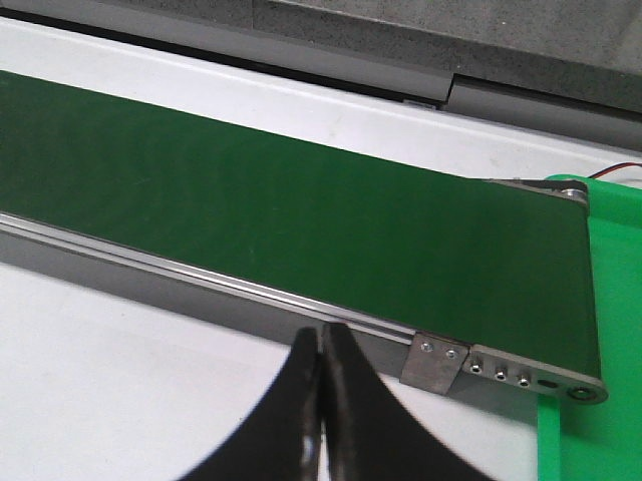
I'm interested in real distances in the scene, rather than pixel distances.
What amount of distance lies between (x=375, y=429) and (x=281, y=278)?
248mm

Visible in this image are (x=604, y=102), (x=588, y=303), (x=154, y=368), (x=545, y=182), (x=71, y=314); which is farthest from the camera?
(x=604, y=102)

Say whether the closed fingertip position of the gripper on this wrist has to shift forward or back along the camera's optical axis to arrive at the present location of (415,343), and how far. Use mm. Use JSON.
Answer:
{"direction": "forward", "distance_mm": 188}

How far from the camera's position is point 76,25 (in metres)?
0.610

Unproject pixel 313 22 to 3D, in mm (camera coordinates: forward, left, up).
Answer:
(503, 4, 209)

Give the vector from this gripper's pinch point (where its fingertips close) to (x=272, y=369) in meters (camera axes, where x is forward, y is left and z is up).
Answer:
(0.233, 0.035, -0.067)

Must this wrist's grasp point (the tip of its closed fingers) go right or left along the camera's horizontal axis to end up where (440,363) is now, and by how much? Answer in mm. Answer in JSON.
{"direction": "right", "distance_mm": 74}

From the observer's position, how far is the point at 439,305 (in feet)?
1.022

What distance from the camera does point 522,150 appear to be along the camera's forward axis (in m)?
0.521

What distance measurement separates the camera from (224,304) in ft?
1.151

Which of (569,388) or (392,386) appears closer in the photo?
(569,388)

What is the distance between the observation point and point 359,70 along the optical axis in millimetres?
553

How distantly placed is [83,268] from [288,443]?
1.130ft

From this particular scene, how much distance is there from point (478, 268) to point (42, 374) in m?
0.302

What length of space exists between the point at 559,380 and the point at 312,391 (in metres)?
0.255

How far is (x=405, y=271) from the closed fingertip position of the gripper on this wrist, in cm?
21.8

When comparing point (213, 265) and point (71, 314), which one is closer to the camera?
point (213, 265)

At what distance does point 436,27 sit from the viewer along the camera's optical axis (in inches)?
19.08

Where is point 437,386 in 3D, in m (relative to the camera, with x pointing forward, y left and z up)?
(0.335, -0.081, -0.106)

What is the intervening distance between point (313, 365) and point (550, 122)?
20.75 inches

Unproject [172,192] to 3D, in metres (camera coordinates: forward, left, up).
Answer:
(0.359, 0.106, 0.026)

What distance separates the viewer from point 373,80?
1.826ft

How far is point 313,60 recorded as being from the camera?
1.831ft

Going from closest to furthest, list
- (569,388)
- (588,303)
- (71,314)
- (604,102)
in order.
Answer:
(569,388)
(588,303)
(71,314)
(604,102)

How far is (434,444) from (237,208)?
0.298 m

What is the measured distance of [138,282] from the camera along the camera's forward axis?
362 mm

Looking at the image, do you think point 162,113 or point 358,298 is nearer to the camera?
point 358,298
